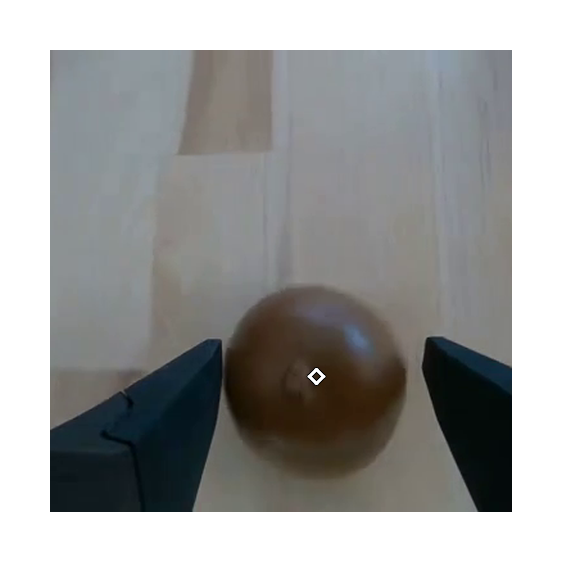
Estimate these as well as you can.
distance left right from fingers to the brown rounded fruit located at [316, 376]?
left: 0.2 inches
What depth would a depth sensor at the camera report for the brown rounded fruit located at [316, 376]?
3.4 inches
